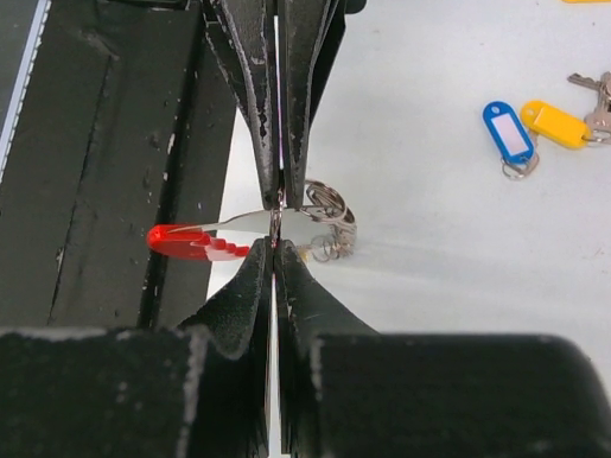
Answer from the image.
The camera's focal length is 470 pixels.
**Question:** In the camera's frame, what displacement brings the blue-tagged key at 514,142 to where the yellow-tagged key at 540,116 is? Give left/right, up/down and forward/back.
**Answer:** Right by 2.0 cm, then up by 1.9 cm, then forward by 0.3 cm

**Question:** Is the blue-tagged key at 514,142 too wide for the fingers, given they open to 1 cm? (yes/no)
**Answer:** Yes

